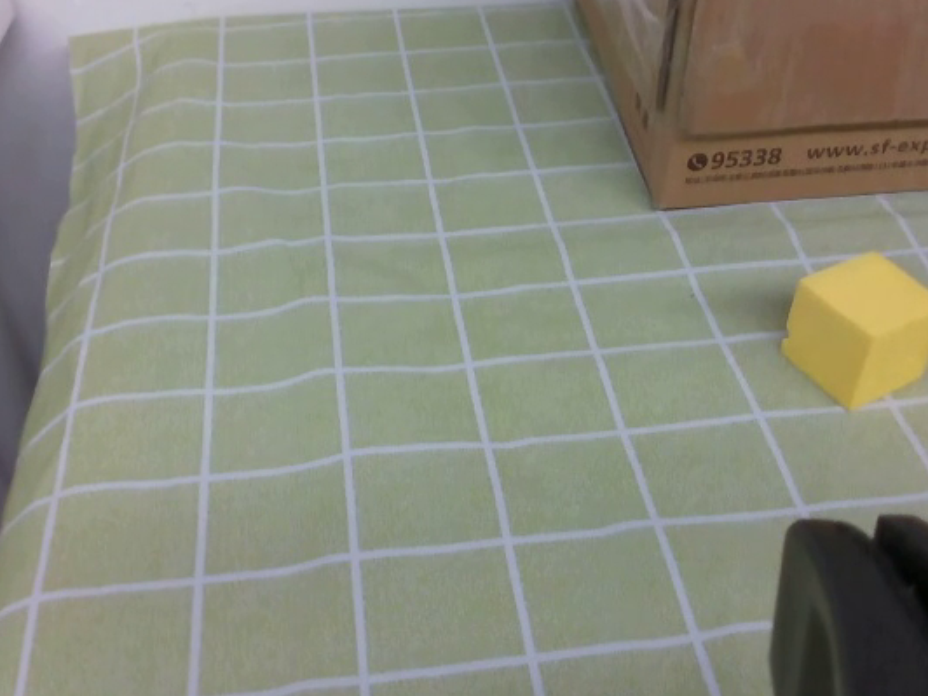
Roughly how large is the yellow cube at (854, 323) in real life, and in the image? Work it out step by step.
Physical span ≈ 5.5 cm
Edges: (800, 283), (921, 374)
Span in pixels = √((921 − 800)² + (374 − 283)²) = 151 px
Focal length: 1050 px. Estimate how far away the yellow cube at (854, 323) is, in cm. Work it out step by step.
Distance = focal length × physical span / span in pixels = 1050 × 5.5 / 151 = 38.2 cm
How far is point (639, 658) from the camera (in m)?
0.307
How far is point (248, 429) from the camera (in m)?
0.374
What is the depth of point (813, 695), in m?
0.098
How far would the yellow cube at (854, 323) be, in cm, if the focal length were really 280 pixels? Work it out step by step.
Distance = focal length × physical span / span in pixels = 280 × 5.5 / 151 = 10.2 cm
